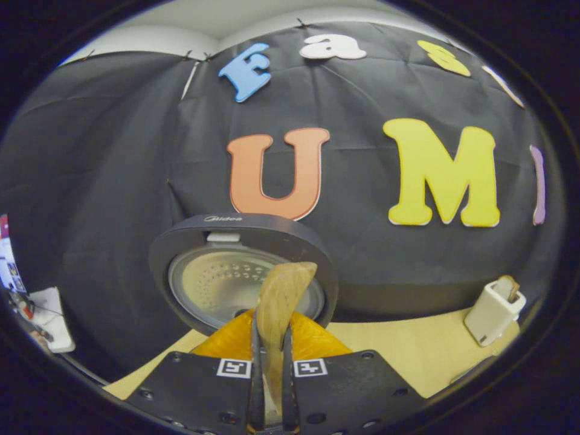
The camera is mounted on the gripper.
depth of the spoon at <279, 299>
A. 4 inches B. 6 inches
A. 4 inches
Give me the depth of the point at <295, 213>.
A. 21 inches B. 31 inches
A. 21 inches
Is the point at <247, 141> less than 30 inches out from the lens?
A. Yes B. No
A. Yes
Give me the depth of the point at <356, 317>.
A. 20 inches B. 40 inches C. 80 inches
A. 20 inches
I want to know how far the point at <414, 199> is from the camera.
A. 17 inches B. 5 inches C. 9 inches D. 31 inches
A. 17 inches
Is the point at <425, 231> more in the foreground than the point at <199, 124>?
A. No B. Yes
B. Yes
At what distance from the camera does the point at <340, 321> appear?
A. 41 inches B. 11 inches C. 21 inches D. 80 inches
C. 21 inches
